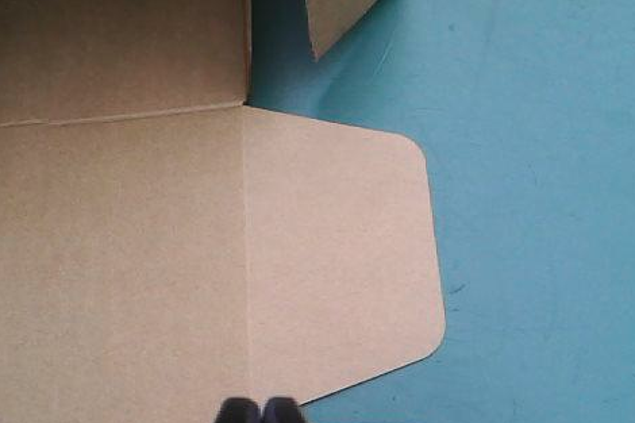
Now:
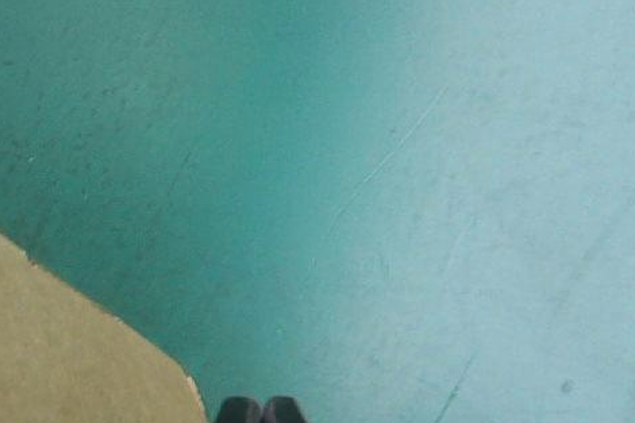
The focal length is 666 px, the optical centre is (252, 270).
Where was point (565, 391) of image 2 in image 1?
[457, 28]
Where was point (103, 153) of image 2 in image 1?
out of view
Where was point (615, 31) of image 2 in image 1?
out of view
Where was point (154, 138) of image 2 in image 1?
out of view
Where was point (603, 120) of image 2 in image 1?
out of view
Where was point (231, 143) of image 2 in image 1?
out of view
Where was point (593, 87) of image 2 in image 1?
out of view
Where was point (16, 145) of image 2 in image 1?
out of view
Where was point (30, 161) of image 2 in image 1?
out of view
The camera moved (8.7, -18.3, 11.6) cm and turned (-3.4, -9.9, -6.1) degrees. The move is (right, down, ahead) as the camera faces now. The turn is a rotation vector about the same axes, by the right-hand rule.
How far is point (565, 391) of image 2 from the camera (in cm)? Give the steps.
In image 1: (457, 28)
Lens distortion: small
Corrected for the turn = (457, 28) rotated by (3.4, 9.9, 6.1) degrees = (629, -6)
Parallax in y = -6 − 391 = -397 px
Pixels from centre = -6 − 270 = -276 px
Depth = (focal length × move down − pixels from centre × move ahead) / parallax = (666 × (-18.3) − (-276) × 11.6) / (-397) = (-12187.8 − (-3201.6)) / (-397) = -8986.2 / (-397) = 22.6 cm
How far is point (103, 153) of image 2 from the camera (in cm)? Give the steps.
In image 1: out of view, so can't triangulate
Depth ≈ 30.7 cm
